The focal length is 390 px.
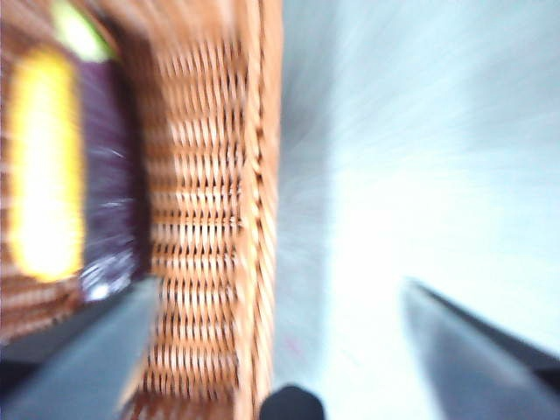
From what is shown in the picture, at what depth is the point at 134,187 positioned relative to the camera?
0.222 m

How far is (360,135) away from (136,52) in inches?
5.67

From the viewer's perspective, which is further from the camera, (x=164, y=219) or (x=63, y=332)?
(x=164, y=219)

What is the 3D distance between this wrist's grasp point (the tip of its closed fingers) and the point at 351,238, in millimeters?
117

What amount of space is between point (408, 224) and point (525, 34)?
118 millimetres

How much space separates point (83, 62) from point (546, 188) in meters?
0.261

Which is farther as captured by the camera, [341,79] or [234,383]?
[341,79]

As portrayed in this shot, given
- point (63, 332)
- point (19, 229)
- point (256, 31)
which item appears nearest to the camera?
point (63, 332)

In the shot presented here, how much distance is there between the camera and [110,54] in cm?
21.8

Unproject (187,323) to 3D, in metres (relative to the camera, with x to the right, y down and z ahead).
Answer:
(-0.066, 0.076, 0.262)

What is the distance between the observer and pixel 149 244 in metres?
0.235

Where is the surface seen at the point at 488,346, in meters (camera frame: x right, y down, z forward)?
(0.036, 0.025, 0.072)

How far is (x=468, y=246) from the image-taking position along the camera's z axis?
229 mm

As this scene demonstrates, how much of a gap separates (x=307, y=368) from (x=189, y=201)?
0.167m

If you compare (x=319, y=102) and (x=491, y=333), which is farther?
(x=319, y=102)

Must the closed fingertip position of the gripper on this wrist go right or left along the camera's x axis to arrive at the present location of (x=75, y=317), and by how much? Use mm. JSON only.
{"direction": "left", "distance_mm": 41}

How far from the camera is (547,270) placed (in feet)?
0.727

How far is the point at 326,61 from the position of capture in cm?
23.5

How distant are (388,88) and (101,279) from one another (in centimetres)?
19.8

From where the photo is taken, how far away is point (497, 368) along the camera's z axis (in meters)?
0.066

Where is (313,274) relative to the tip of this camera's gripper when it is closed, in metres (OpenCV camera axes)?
(0.017, 0.016, 0.118)

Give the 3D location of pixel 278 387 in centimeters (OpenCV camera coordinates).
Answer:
(-0.6, 12.1, 26.7)

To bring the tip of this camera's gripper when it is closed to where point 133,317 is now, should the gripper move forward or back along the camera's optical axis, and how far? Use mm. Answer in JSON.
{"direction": "back", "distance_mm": 48}

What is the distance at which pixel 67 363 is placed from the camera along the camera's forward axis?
0.061 m

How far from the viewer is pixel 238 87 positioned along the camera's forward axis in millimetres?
235

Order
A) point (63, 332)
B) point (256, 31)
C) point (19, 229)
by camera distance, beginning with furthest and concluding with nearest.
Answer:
point (19, 229) → point (256, 31) → point (63, 332)

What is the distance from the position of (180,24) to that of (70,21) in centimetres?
5.8
